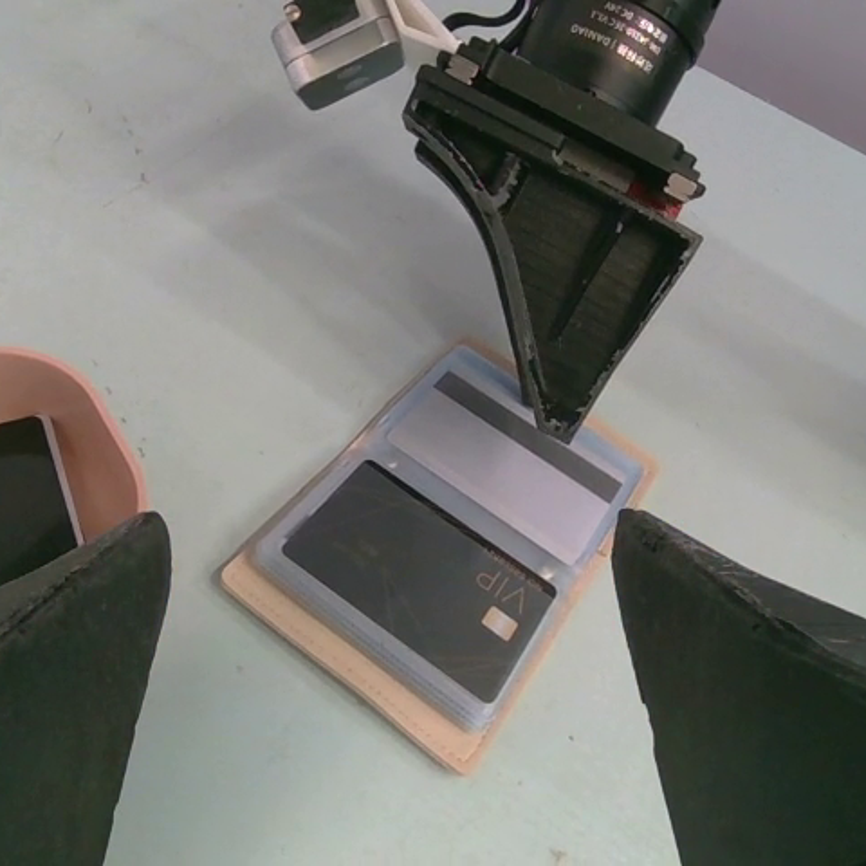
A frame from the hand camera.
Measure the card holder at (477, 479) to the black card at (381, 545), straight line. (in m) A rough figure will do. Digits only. 0.05
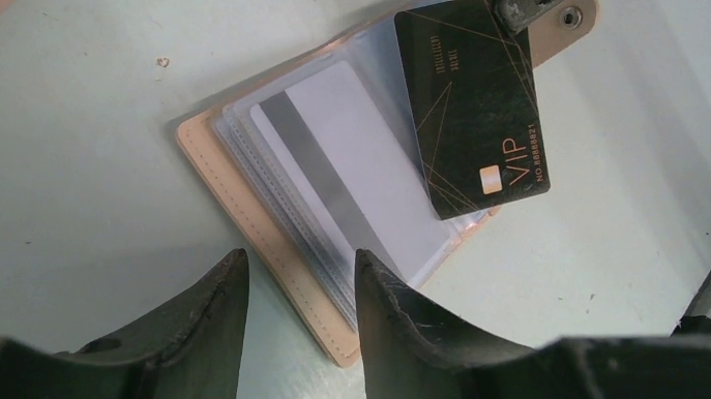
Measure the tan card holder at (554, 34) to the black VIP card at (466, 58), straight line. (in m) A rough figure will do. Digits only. 0.06
